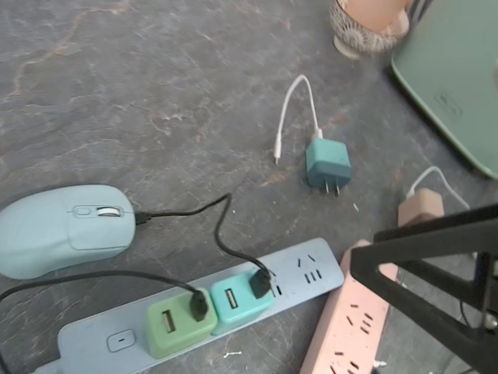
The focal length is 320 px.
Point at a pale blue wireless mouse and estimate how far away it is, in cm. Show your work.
Position in the image: (68, 226)
Edge pixels: (48, 190), (68, 266)
Apparent size = √((68 - 48)² + (266 - 190)²) = 79 px
Actual size ≈ 5.6 cm
Depth = focal length × actual size / apparent size = 320 × 5.6 / 79 = 22.7 cm
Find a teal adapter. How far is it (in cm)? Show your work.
Position in the image: (327, 154)
Edge pixels: (306, 166), (350, 166)
Apparent size = 350 - 306 = 44 px
Actual size ≈ 4.7 cm
Depth = focal length × actual size / apparent size = 320 × 4.7 / 44 = 34.2 cm
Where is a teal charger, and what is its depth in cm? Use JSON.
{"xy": [238, 308], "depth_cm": 20.6}
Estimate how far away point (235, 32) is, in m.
0.443
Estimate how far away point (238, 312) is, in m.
0.205
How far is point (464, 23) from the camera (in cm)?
37.7
